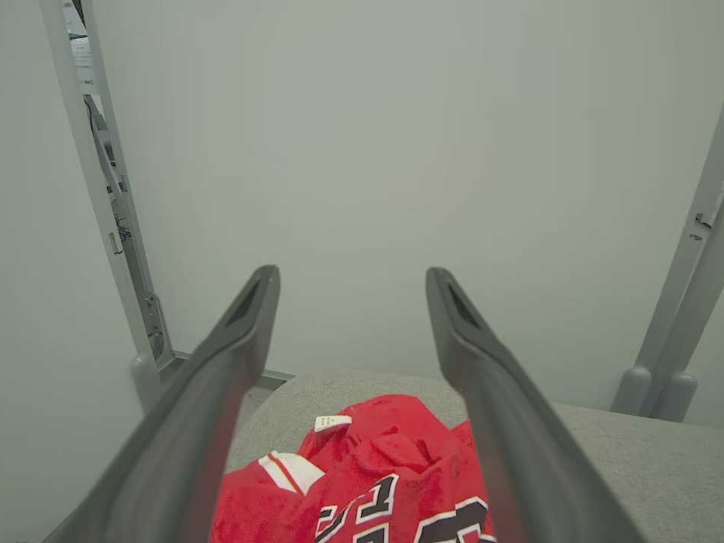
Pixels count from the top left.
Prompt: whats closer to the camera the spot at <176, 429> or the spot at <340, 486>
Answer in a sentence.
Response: From the camera's viewpoint, the closer of the spot at <176, 429> and the spot at <340, 486> is the spot at <176, 429>.

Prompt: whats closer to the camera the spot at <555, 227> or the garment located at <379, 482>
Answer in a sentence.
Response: From the camera's viewpoint, the closer of the spot at <555, 227> and the garment located at <379, 482> is the garment located at <379, 482>.

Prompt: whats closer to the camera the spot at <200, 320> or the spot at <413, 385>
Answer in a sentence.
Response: From the camera's viewpoint, the closer of the spot at <200, 320> and the spot at <413, 385> is the spot at <413, 385>.

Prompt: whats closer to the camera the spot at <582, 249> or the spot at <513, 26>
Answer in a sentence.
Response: From the camera's viewpoint, the closer of the spot at <582, 249> and the spot at <513, 26> is the spot at <513, 26>.

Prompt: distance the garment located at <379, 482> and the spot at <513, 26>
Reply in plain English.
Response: Straight-line distance, the garment located at <379, 482> to the spot at <513, 26>: 54.6 centimeters.

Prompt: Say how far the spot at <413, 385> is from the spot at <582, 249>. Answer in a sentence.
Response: The segment joining the spot at <413, 385> and the spot at <582, 249> has a length of 34.7 centimeters.

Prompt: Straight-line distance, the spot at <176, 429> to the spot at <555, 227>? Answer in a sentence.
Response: Measured point to point, the spot at <176, 429> and the spot at <555, 227> are 60.3 centimeters apart.

